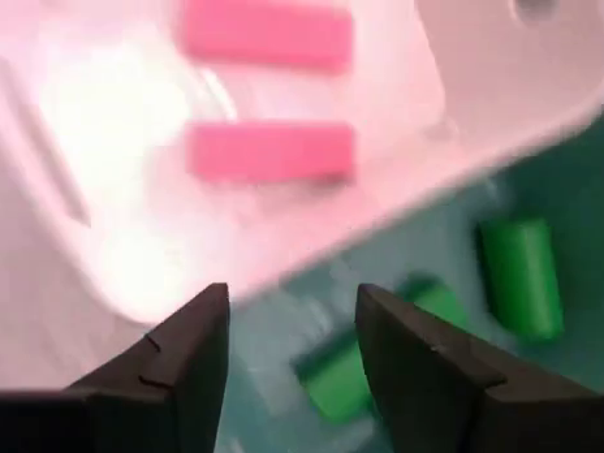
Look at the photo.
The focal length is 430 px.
Q: Please say if the green cylinder @ <526, 305> is on the left or right of the tool.
A: right
Q: is the teal bin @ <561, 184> on the gripper's right side
Reply YES or NO.
A: YES
Q: How far ahead, along the approach direction, is the green cylinder @ <526, 305> from the gripper fingers? Use inches.
A: 3.9
